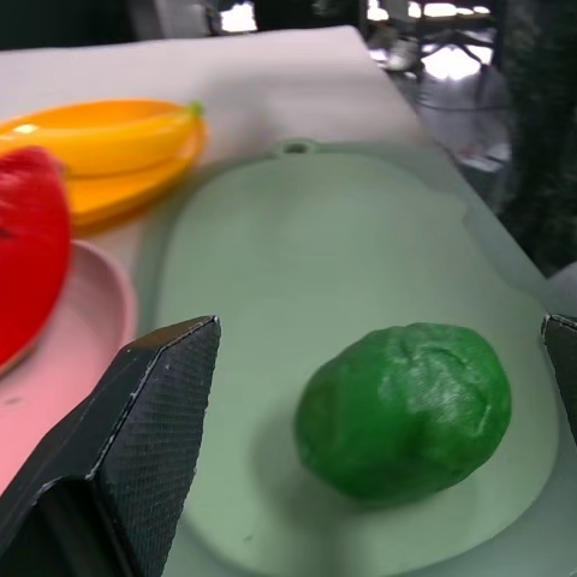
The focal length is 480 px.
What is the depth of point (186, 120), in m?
0.345
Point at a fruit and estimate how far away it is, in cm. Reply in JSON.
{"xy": [405, 409], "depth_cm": 12.8}
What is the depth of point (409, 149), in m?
0.350
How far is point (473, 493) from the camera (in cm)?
15.4
